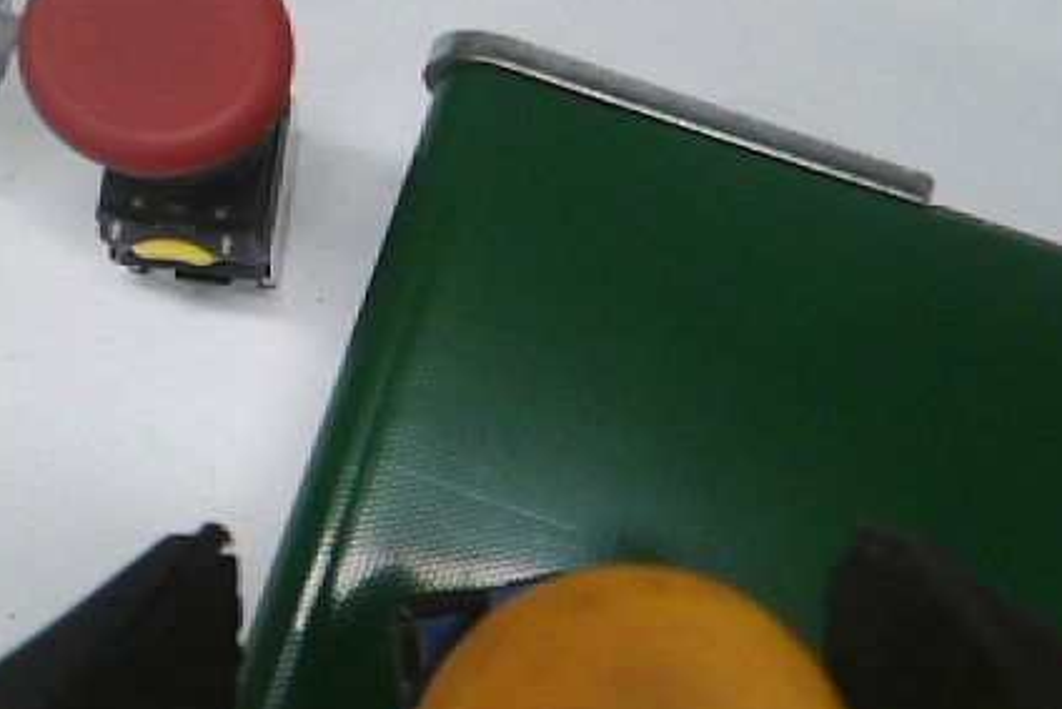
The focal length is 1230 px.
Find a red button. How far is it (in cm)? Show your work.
Location: (154, 33)
Endpoints: (21, 51), (291, 51)
Size in the image = 291 − 21 = 270 px
Actual size ≈ 3.7 cm
Distance from the camera = focal length × actual size ÷ size in the image = 1230 × 3.7 ÷ 270 = 16.9 cm
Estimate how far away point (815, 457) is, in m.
0.182
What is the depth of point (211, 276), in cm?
23.7
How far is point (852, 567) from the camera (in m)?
0.117
